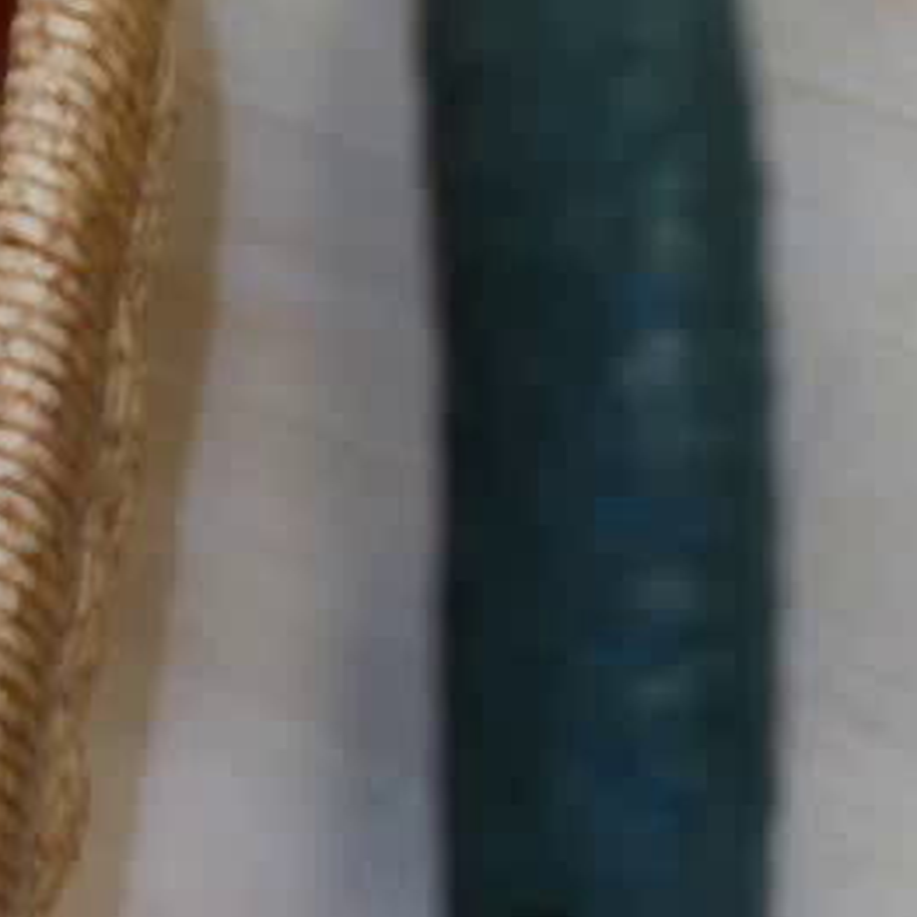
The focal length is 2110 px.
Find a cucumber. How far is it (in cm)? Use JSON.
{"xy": [607, 572], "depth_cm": 21.2}
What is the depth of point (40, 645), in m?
0.187
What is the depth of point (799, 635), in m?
0.253
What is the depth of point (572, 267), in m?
0.223
